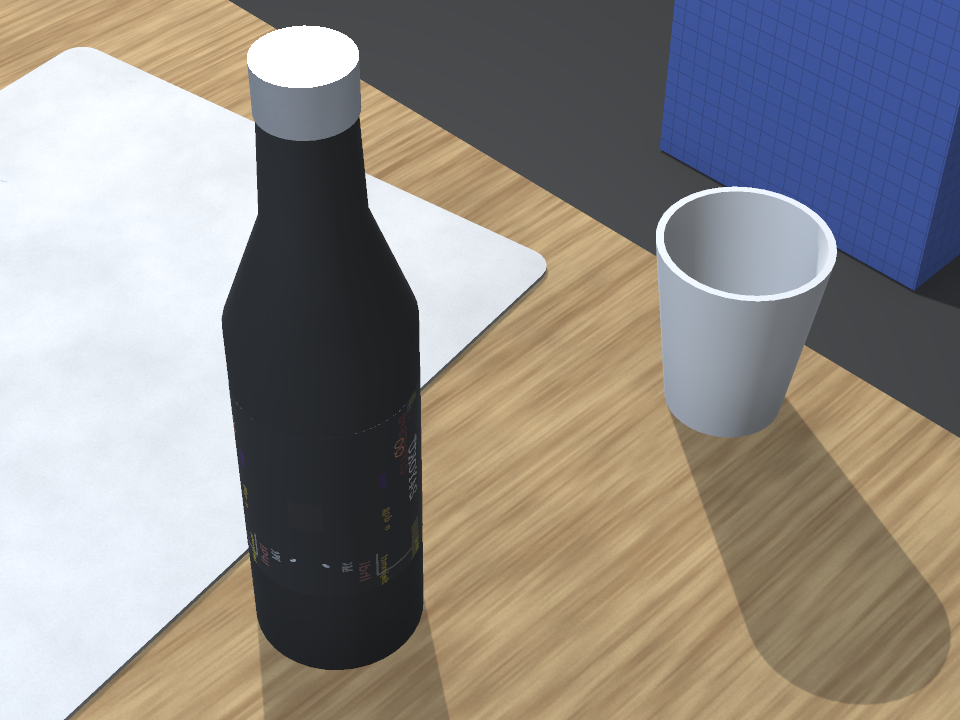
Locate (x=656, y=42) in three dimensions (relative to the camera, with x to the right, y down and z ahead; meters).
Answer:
(0.236, -0.424, 2.312)

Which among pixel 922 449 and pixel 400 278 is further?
pixel 922 449

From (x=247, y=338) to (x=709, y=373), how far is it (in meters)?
0.22

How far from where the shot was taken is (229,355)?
0.52 metres

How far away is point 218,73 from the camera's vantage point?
34.09 inches

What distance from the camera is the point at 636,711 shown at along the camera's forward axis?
0.59m

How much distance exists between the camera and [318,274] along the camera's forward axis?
492mm

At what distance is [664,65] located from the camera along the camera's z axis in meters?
2.27

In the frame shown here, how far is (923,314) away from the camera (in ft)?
6.29

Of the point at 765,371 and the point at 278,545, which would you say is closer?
the point at 278,545

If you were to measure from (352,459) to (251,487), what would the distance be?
4.3 cm

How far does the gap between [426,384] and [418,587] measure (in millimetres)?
122

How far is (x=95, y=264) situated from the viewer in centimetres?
75.4

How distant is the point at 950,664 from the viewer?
60.5cm

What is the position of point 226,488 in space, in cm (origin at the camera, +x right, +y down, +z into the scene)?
(-9.6, 4.9, 65.9)

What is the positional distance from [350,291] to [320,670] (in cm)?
16.4
